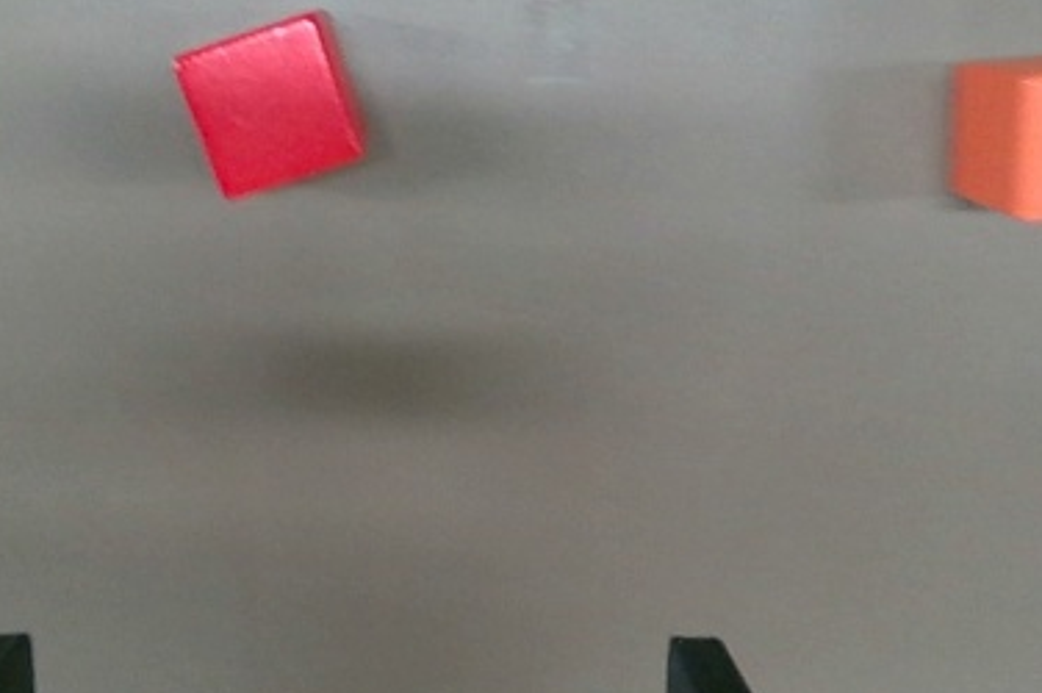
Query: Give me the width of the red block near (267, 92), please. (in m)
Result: 0.051 m
